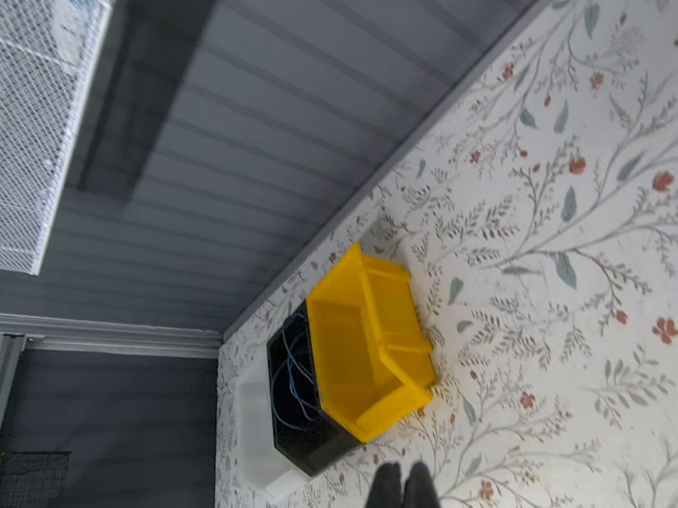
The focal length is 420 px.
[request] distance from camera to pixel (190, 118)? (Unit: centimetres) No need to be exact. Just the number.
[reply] 55
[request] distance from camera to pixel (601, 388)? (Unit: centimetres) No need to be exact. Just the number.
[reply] 30
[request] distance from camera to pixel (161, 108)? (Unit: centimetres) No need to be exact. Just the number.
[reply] 54
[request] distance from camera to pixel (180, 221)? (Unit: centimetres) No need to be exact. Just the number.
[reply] 72
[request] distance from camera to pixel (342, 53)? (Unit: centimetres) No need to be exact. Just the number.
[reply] 49
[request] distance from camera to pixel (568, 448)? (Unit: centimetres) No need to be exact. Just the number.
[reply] 32
